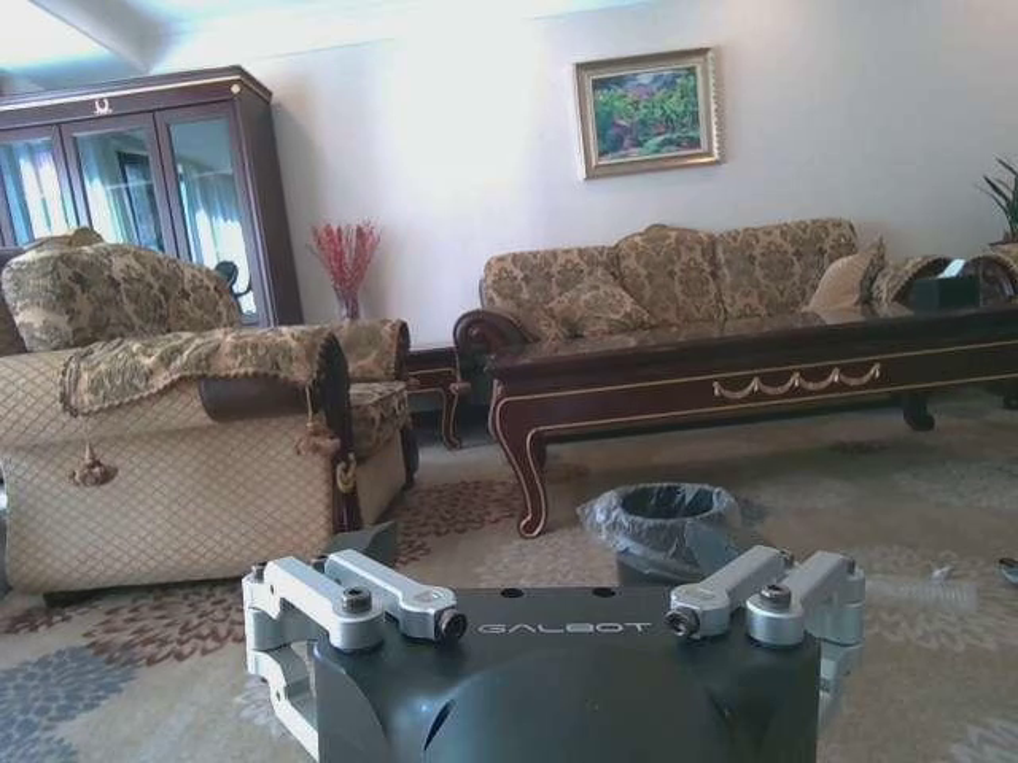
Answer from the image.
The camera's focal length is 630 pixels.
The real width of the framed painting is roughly 0.79 m.
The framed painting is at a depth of 3.60 m.
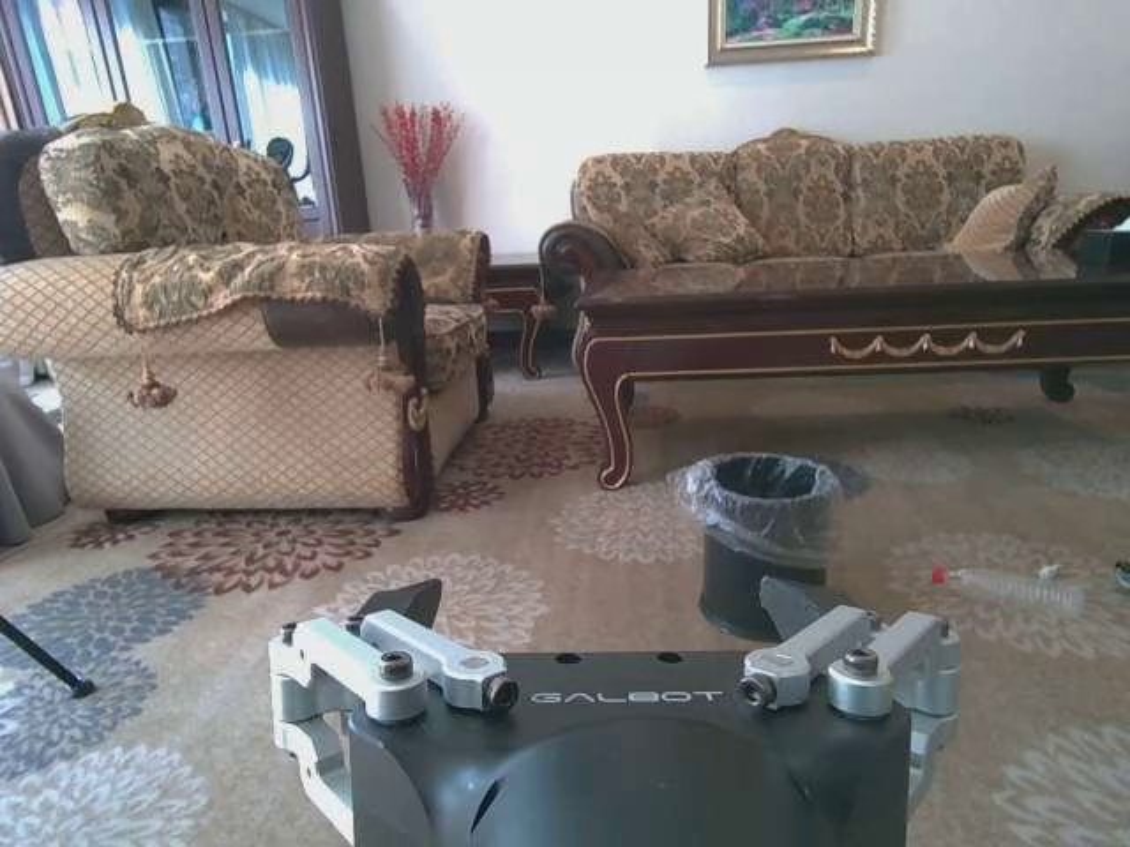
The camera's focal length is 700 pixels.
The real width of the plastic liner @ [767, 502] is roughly 0.27 m.
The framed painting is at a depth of 3.32 m.
